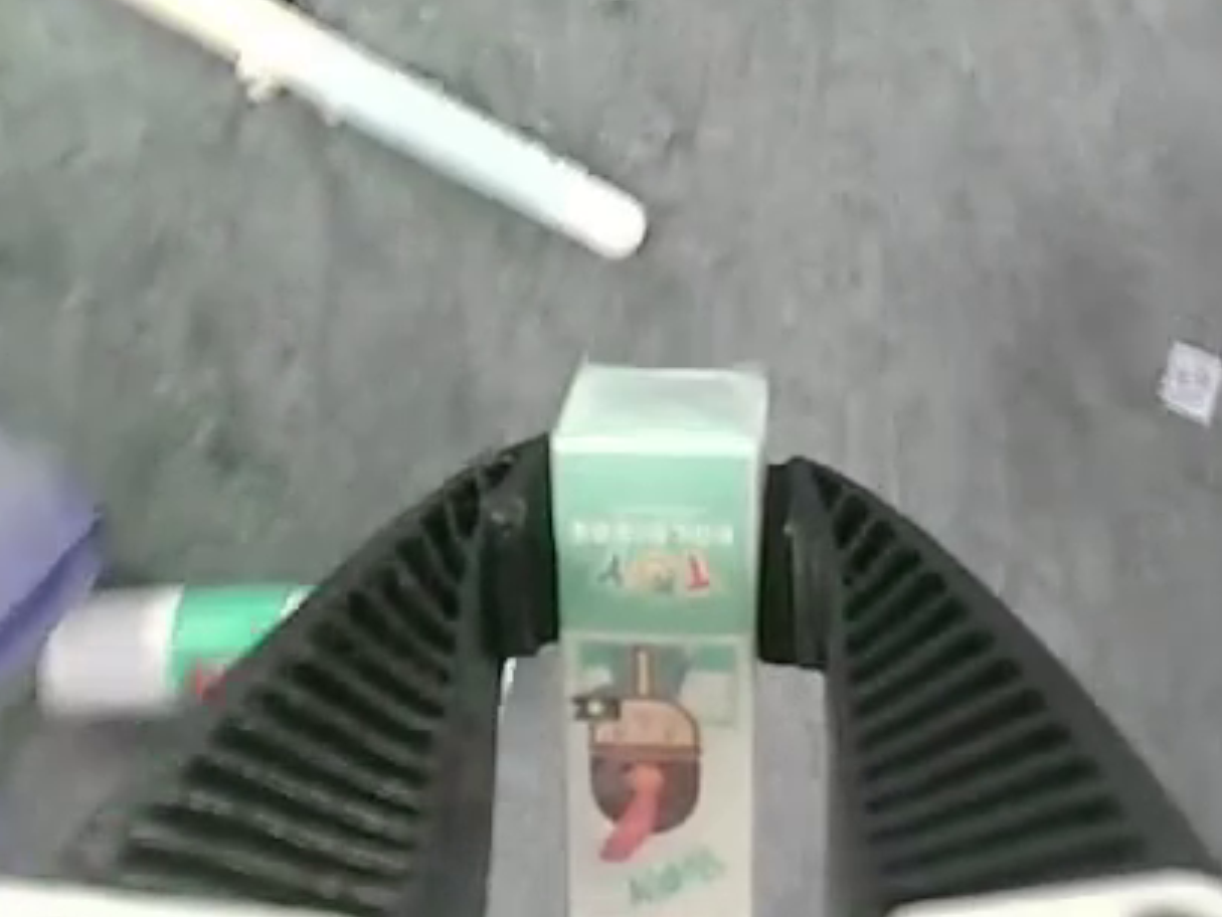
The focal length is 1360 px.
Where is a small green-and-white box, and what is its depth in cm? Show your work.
Location: (650, 592)
Endpoints: (561, 678), (751, 683)
Apparent size = √((751 − 561)² + (683 − 678)²) = 190 px
Physical size ≈ 1.8 cm
Distance = focal length × physical size ÷ apparent size = 1360 × 1.8 ÷ 190 = 12.9 cm
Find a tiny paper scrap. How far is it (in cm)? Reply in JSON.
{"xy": [1190, 381], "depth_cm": 29.4}
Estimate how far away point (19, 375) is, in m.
0.254
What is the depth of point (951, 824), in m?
0.089
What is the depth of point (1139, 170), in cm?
29.4
